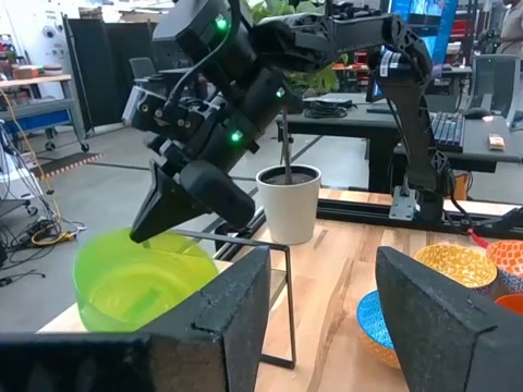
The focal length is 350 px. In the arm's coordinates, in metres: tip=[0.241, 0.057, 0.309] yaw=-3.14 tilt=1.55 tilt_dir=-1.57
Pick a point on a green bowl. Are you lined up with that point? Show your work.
Green bowl: pixel (134, 278)
Going straight down, the gripper lands: below the image
Error right in the image: about -0.170 m
Error up in the image: about 0.194 m
Image right, in the arm's axes = (cos(yaw), sin(yaw)) = (cos(-3.14), sin(-3.14)) = (-1.000, -0.002)
Image up, in the arm's axes = (-sin(yaw), cos(yaw)) = (0.002, -1.000)
Move = error right * image right + error up * image up = -0.170 * (-1.000, -0.002) + 0.194 * (0.002, -1.000) = (0.170, -0.194) m
Target = tip + move = (0.241, 0.057) + (0.170, -0.194) = (0.411, -0.137) m
Length of the move = sqrt(0.170^2 + (-0.194)^2) = 0.258 m
Lined up (within 0.02 m)? 0.258 >= 0.02, so no
